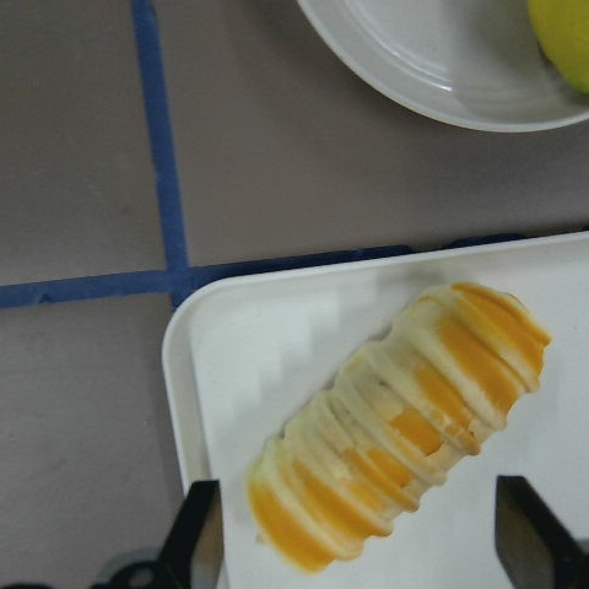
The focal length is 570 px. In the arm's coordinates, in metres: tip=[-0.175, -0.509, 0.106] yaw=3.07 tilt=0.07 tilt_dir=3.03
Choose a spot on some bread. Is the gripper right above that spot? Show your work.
Bread: at (414, 404)
Going straight down, the gripper lands at: (331, 419)
Gap right in the image ≈ 0.030 m
Gap up in the image ≈ 0.009 m
Image right, in the arm's axes = (cos(yaw), sin(yaw)) = (cos(3.07), sin(3.07)) = (-0.997, 0.072)
Image up, in the arm's axes = (-sin(yaw), cos(yaw)) = (-0.072, -0.997)
Move = gap right · image right + gap up · image up = 0.030 · (-0.997, 0.072) + 0.009 · (-0.072, -0.997) = (-0.031, -0.007) m
New position = tip + move = (-0.175, -0.509) + (-0.031, -0.007) = (-0.206, -0.516) m
Distance to move = √((-0.031)² + (-0.007)²) = 0.032 m
Lined up (within 0.02 m)? 0.032 ≥ 0.02, so no
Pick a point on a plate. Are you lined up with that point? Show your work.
Plate: at (463, 61)
Going straight down, the gripper lands at: (331, 419)
Gap right in the image ≈ 0.060 m
Gap up in the image ≈ 0.147 m
Image right, in the arm's axes = (cos(yaw), sin(yaw)) = (cos(3.07), sin(3.07)) = (-0.997, 0.072)
Image up, in the arm's axes = (-sin(yaw), cos(yaw)) = (-0.072, -0.997)
Move = gap right · image right + gap up · image up = 0.060 · (-0.997, 0.072) + 0.147 · (-0.072, -0.997) = (-0.070, -0.142) m
New position = tip + move = (-0.175, -0.509) + (-0.070, -0.142) = (-0.245, -0.651) m
Distance to move = √((-0.070)² + (-0.142)²) = 0.158 m
Lined up (within 0.02 m)? 0.158 ≥ 0.02, so no
